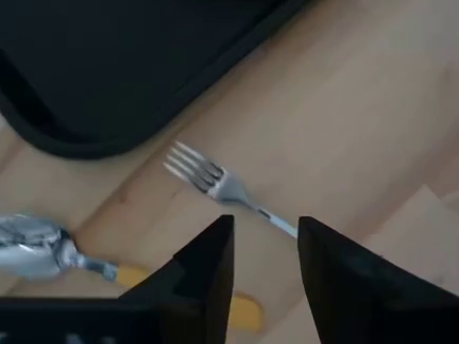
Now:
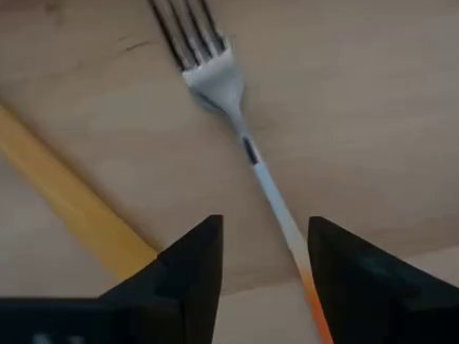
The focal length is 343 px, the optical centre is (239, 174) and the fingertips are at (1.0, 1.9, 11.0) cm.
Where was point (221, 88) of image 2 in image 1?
[231, 190]
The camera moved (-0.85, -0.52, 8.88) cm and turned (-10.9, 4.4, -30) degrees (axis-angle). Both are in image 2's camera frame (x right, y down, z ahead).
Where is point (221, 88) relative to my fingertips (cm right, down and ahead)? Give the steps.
In image 1: (231, 190)
Lens distortion: small
Without the rotation = (231, 190) rotated by (10.9, -4.4, 30) degrees = (215, 114)
Shift in y = 114 - 88 = 26 px
Pixels from centre = 114 - 174 = -60 px
Depth = (focal length * move down - pixels from centre * move ahead) / shift = (343 * (-0.52) - (-60) * 8.88) / 26 = (-178.36 - (-532.8)) / 26 = 354.44 / 26 = 13.6 cm
Right of the camera = (x - centre x) * depth / focal length = (221 - 239) * 13.6 / 343 = -0.7 cm
Down from the camera = (y - centre y) * depth / focal length = (88 - 174) * 13.6 / 343 = -3.4 cm
Offset = (right, down, depth) - fingertips = (-0.7, -3.4, 13.6) - (1.0, 1.9, 11.0) = (-1.7, -5.3, 2.6) cm
Would the fingertips close on that exact spot? no
